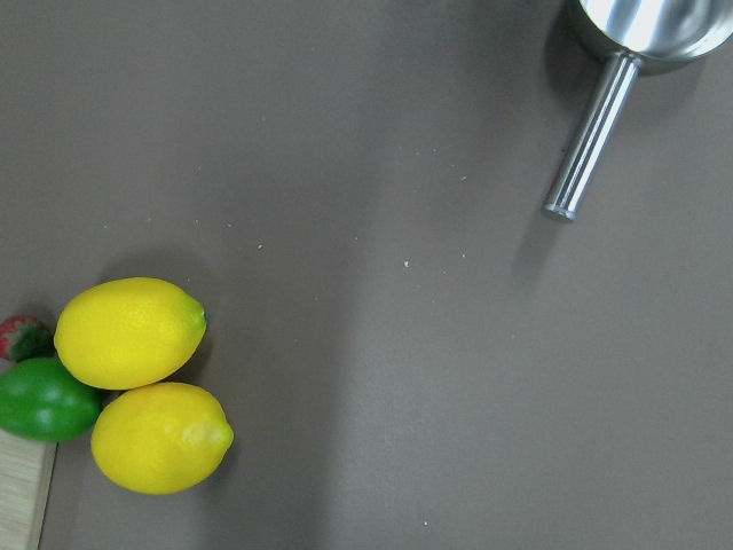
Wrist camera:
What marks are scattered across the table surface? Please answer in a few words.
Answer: Small, pale specks
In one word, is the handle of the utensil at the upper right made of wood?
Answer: Metal
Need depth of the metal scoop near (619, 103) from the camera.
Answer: 28.3 cm.
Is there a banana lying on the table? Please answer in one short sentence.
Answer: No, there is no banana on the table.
